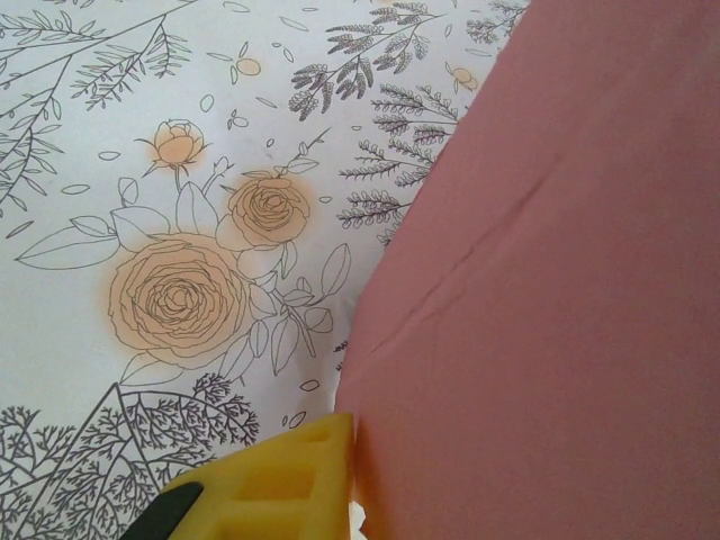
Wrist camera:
<question>Estimate the true distance between the surface at <30, 239> and the surface at <50, 53>. Answer in inches.</question>
<answer>2.9 inches</answer>
<question>What depth would a depth sensor at the camera report for the surface at <109, 107> (inches)?</question>
<answer>5.9 inches</answer>
<question>Give the depth of the surface at <252, 118> relative to the camera. Answer in inches.</question>
<answer>6.4 inches</answer>
<question>How far do you reckon the surface at <63, 311> is from the surface at <16, 345> (inches)?</question>
<answer>0.5 inches</answer>
<question>What is the depth value of the surface at <30, 239> (inches)?</question>
<answer>4.9 inches</answer>
<question>Estimate the depth separation of the surface at <50, 53> relative to the surface at <91, 403>. Answer in inches.</question>
<answer>1.5 inches</answer>
<question>Compute the depth of the surface at <63, 311> in camera coordinates. Answer in inches.</question>
<answer>4.7 inches</answer>
